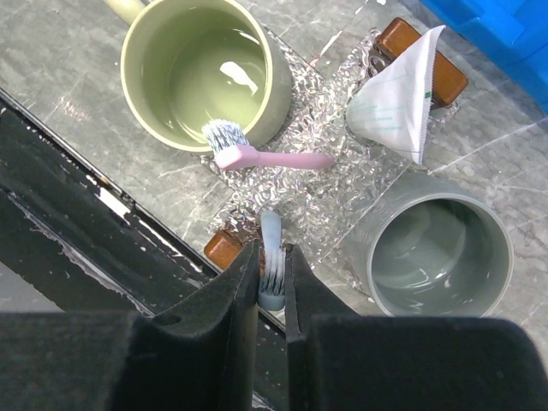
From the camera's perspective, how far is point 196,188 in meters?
0.321

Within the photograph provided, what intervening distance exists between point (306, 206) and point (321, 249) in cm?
3.1

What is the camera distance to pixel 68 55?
310mm

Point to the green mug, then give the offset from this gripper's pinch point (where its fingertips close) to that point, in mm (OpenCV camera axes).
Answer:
(196,73), offset (-62, -124, 149)

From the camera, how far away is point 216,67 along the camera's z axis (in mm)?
298

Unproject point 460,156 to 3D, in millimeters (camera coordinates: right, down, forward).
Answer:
(152, -40, 296)

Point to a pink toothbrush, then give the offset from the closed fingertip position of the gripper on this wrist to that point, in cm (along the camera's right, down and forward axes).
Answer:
[277,158], offset (0.2, -3.8, 1.1)

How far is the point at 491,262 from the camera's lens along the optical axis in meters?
0.239

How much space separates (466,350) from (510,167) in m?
0.320

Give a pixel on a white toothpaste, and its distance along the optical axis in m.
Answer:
(396, 98), 0.162 m

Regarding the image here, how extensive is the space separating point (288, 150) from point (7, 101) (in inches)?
10.03

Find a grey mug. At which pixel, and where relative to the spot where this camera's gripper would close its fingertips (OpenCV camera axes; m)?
(436, 253), offset (0.138, 0.022, 0.161)

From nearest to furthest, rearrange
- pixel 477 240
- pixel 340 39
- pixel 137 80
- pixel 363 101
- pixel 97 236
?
pixel 363 101 → pixel 137 80 → pixel 477 240 → pixel 340 39 → pixel 97 236

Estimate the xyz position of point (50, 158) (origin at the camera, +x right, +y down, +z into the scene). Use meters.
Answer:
(-0.193, -0.040, 0.326)

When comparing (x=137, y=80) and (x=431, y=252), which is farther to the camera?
(x=431, y=252)

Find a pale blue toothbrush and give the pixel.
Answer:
[271, 235]

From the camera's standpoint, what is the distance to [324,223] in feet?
0.819

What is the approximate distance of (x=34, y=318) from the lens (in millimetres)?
34

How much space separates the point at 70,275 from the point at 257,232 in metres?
0.198

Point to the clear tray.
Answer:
(329, 201)

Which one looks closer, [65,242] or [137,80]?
[137,80]

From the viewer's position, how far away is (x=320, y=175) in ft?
0.797

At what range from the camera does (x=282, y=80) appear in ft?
0.775
